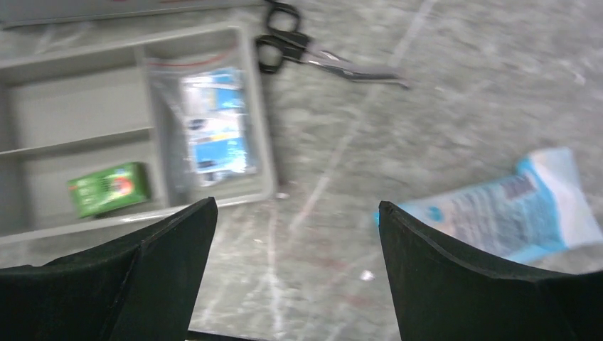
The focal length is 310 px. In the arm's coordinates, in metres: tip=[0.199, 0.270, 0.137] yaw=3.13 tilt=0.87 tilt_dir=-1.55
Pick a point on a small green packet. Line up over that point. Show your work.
Small green packet: at (111, 188)
Spot straight below the gripper: (306, 189)
Offset right in the picture ~ -0.162 m
Offset up in the picture ~ 0.002 m
Picture right, in the arm's axes = (cos(yaw), sin(yaw)) = (cos(3.13), sin(3.13)) = (-1.000, 0.012)
Picture up, in the arm's axes = (-sin(yaw), cos(yaw)) = (-0.012, -1.000)
Move = offset right * picture right + offset up * picture up = -0.162 * (-1.000, 0.012) + 0.002 * (-0.012, -1.000) = (0.162, -0.004) m
Target = tip + move = (0.199, 0.270) + (0.162, -0.004) = (0.361, 0.266) m
Distance to move = sqrt(0.162**2 + (-0.004)**2) = 0.162 m
Lined up to begin with (within 0.02 m)? 0.162 >= 0.02, so no
